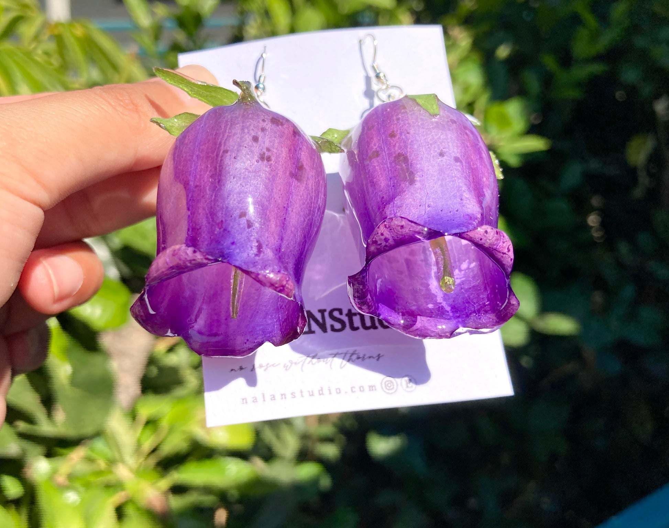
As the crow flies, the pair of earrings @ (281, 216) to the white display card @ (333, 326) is 4.5 cm.
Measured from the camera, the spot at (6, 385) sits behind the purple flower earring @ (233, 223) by 4.6 cm.
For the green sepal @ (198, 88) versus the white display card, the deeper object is the white display card.
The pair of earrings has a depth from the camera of 12.8 cm.
